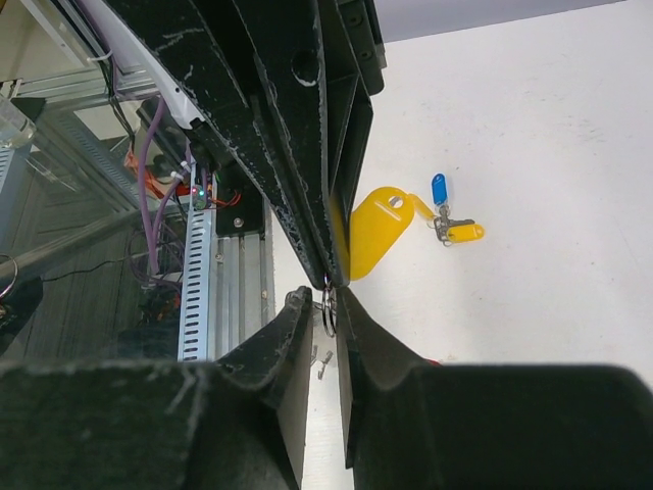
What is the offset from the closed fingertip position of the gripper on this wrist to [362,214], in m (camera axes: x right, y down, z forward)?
(0.016, -0.032, 0.019)

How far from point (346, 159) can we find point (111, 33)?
2.411 feet

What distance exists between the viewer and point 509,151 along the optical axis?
56.4cm

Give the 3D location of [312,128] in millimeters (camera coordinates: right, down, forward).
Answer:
(-5, -36, 119)

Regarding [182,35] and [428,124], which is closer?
[182,35]

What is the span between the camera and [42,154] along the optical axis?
2.424ft

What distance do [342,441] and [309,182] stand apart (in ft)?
1.242

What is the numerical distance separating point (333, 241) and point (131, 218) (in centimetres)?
107.1

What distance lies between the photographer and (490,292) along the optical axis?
18.89 inches

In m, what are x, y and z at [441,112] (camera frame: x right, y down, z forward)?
(0.175, -0.208, 0.611)

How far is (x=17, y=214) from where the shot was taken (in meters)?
0.675

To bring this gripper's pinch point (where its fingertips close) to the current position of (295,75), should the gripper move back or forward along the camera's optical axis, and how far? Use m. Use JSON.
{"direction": "back", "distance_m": 0.039}

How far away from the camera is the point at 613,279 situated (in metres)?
0.468

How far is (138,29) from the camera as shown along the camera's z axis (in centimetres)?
10.2

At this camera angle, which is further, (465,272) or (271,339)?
(465,272)

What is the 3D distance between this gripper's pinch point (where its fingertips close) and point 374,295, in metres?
0.355

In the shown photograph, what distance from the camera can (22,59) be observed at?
6.796 feet

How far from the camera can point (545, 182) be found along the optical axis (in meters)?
0.535

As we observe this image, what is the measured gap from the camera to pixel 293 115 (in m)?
0.117

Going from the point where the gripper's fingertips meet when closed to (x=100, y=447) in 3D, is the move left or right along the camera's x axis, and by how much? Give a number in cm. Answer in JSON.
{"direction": "left", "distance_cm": 1.6}

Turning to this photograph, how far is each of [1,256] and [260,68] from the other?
697 millimetres

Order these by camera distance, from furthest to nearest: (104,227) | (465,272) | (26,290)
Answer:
(104,227)
(26,290)
(465,272)

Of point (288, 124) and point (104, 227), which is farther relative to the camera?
point (104, 227)

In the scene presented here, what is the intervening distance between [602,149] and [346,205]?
55.1 centimetres

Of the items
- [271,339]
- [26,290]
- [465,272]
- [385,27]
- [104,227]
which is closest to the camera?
[271,339]

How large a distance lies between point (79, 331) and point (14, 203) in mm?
754

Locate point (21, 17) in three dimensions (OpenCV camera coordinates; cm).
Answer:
(-173.5, -130.2, 223.7)
